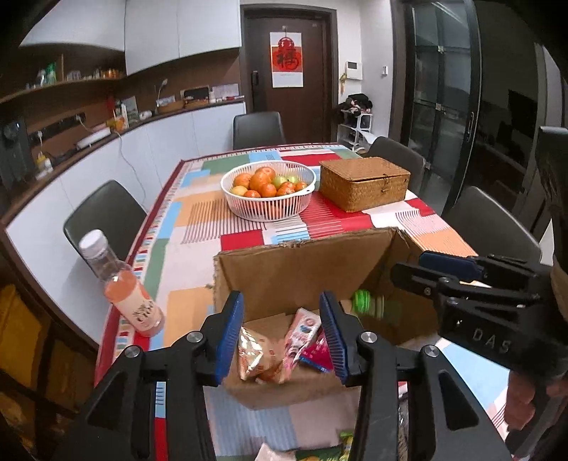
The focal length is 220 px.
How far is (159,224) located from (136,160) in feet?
3.960

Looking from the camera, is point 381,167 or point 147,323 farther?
point 381,167

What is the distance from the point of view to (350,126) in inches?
74.85

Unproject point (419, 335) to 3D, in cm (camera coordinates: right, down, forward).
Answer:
(17.5, 12.1, 21.9)

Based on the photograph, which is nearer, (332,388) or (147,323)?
(332,388)

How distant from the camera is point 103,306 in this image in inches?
30.50

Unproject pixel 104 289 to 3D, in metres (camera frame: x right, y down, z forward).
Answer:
(-0.247, 0.067, 0.224)

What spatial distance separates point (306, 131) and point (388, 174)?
202.6 centimetres

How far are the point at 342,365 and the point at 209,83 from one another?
87.97 inches

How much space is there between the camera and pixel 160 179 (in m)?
1.764

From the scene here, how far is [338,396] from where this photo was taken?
0.748ft

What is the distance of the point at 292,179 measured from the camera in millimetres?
619

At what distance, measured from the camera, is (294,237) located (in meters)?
0.481

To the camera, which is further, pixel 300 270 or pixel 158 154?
pixel 158 154

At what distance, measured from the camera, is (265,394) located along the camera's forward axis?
136mm

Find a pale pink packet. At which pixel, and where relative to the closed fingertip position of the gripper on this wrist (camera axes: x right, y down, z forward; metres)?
(300,333), offset (0.025, 0.089, 0.143)

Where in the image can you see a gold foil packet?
[250, 350]

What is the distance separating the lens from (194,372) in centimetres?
6.1

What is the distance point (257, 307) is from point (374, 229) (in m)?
0.189
